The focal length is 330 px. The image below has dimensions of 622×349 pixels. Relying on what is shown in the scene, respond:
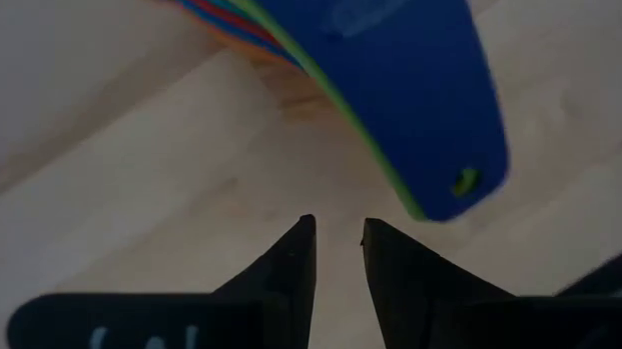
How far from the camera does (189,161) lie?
0.466ft

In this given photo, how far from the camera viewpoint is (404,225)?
15.8 cm

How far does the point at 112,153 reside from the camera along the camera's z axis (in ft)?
0.453

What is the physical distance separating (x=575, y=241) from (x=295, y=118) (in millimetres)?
162

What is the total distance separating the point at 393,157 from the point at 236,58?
0.083 m

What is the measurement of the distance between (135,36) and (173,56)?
0.053 feet

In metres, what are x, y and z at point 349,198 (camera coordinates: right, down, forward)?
(0.018, 0.011, 0.153)

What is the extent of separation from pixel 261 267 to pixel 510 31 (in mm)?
152

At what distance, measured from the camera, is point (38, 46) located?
128 millimetres

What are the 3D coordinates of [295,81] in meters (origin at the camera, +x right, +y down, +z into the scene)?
(-0.006, -0.040, 0.140)

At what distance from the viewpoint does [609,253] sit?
6.86 inches

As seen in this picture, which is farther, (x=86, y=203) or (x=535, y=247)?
(x=535, y=247)

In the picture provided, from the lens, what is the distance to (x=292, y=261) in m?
0.072

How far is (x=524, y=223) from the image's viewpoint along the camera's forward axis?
165 mm

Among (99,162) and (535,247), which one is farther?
(535,247)

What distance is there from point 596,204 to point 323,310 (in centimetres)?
15.3

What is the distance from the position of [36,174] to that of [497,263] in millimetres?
221

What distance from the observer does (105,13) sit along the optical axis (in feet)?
0.419

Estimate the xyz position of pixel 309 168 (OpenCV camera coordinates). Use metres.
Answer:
(0.000, -0.003, 0.148)

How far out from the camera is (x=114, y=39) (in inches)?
5.11
